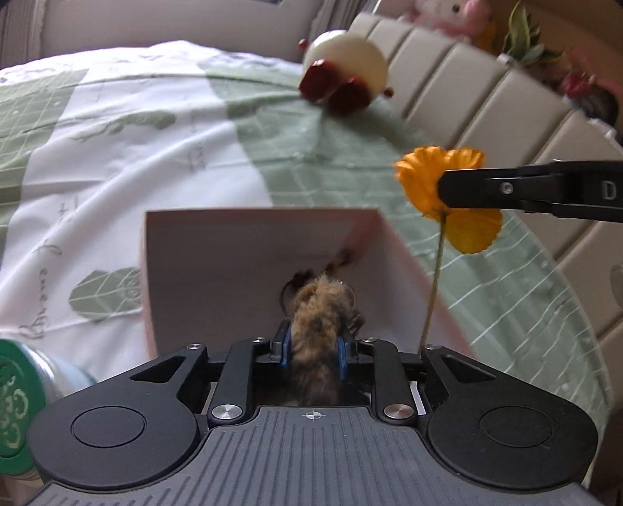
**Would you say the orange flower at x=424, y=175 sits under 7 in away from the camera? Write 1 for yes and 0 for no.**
1

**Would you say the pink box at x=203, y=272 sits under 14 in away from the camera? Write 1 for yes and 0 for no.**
1

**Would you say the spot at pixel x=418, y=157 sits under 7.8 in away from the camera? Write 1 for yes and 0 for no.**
1

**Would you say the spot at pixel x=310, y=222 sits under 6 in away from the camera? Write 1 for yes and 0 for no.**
0

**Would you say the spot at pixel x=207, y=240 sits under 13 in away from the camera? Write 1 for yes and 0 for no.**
1

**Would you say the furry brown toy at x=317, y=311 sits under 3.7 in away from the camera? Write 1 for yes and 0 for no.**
0

